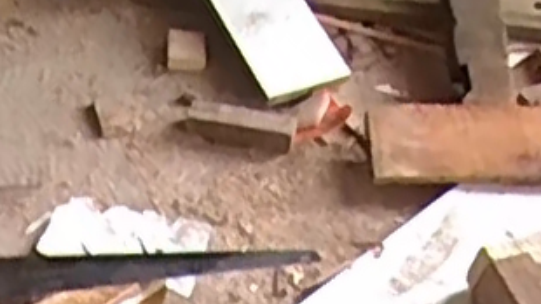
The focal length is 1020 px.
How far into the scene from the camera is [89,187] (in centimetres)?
100.5

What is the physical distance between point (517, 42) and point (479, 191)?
0.914ft

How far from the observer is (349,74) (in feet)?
3.72

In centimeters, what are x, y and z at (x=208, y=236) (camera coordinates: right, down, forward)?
(-5.9, 8.1, 97.2)

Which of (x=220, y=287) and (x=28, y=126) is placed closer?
(x=220, y=287)

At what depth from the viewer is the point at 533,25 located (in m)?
1.21

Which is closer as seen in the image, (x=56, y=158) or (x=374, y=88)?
(x=56, y=158)

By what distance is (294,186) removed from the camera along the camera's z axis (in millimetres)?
1035

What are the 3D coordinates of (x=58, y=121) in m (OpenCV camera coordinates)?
(-0.223, -0.032, 1.066)

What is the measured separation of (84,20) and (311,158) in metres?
0.33

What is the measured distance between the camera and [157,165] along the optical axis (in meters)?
1.04

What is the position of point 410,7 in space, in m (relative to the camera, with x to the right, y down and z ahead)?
(0.165, -0.169, 1.210)

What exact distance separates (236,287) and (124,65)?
1.066 ft

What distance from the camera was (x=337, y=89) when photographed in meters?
1.12

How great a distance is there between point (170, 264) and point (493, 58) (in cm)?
45.4

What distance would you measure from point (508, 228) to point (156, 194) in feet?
1.14

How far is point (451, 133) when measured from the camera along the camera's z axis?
1.05 m

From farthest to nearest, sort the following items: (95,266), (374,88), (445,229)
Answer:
(374,88), (445,229), (95,266)

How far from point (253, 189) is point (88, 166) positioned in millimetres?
168

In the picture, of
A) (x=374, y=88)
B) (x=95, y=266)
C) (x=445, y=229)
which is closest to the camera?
(x=95, y=266)

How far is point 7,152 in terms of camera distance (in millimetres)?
1024

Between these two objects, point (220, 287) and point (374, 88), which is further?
point (374, 88)

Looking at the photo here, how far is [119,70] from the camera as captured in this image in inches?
44.44
